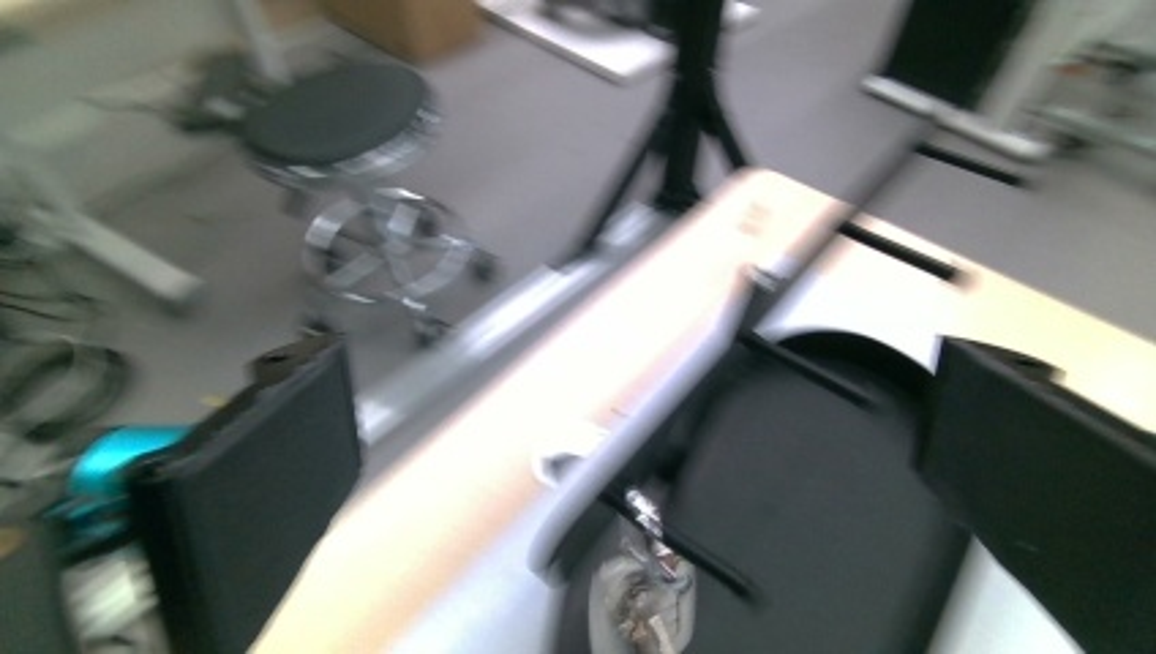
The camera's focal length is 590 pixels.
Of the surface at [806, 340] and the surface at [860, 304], the surface at [860, 304] is lower.
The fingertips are 237 mm off the tabletop.
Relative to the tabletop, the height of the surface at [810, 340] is 28 mm.
